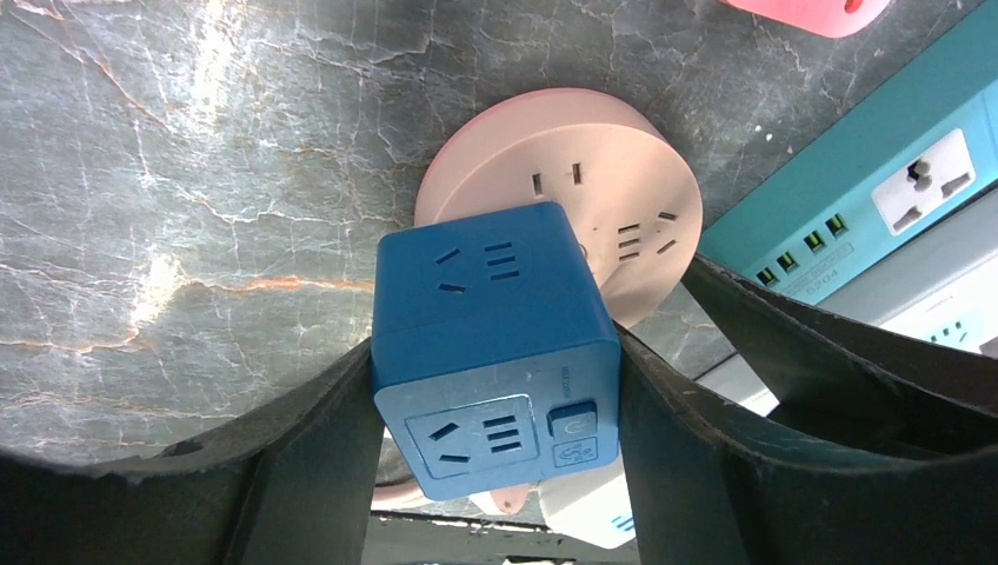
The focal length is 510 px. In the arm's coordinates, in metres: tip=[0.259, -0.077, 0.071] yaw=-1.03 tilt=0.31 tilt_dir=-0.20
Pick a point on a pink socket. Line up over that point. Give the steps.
Pink socket: pixel (587, 177)
Going straight down, the gripper lands at: (500, 347)
Gap right in the picture: about 0.034 m
Gap up in the picture: about 0.035 m
Picture right, in the arm's axes = (cos(yaw), sin(yaw)) = (cos(-1.03), sin(-1.03)) = (0.515, -0.857)
Picture up, in the arm's axes = (-sin(yaw), cos(yaw)) = (0.857, 0.515)
Move = gap right * picture right + gap up * picture up = 0.034 * (0.515, -0.857) + 0.035 * (0.857, 0.515) = (0.048, -0.011) m
Goal = tip + move = (0.259, -0.077) + (0.048, -0.011) = (0.307, -0.088) m
Length of the move = sqrt(0.048^2 + (-0.011)^2) = 0.049 m
Lined up already (within 0.02 m)? 0.049 >= 0.02, so no
